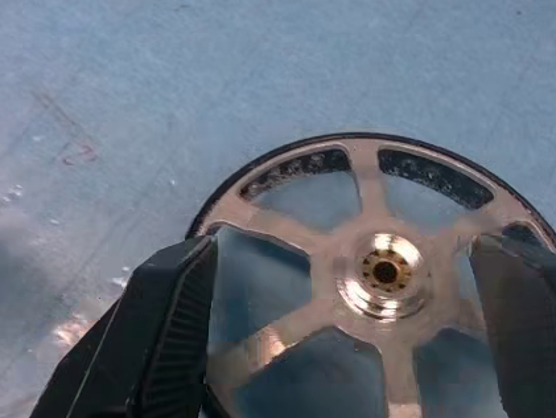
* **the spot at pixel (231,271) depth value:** 0.13 m
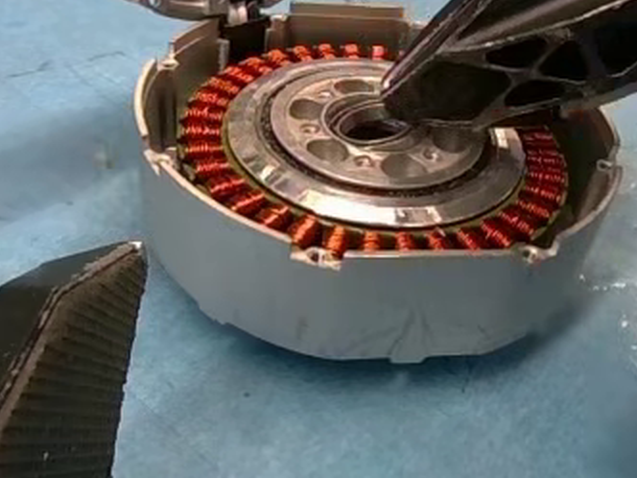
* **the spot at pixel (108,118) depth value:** 0.19 m
